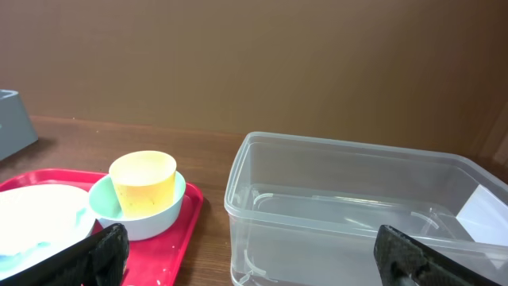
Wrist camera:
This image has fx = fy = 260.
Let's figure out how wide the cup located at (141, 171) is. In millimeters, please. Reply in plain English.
The estimated width of the cup located at (141, 171) is 72 millimeters.
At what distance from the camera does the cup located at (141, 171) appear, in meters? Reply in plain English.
The cup located at (141, 171) appears at a camera distance of 0.316 meters.
